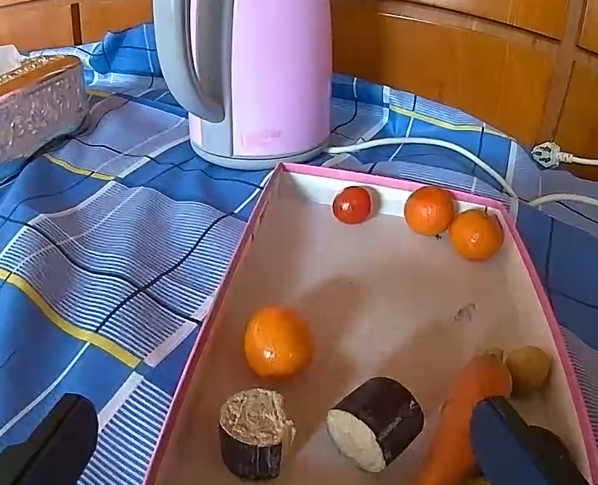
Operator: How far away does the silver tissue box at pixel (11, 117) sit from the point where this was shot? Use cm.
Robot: approximately 37.6cm
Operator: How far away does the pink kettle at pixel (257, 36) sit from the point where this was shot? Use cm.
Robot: approximately 33.9cm
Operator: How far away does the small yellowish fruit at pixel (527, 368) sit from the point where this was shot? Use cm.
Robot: approximately 21.0cm
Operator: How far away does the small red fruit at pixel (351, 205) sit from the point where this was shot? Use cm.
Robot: approximately 33.1cm
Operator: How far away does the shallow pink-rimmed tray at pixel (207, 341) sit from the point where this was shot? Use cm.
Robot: approximately 20.3cm
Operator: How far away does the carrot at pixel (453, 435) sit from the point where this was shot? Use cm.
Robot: approximately 16.7cm
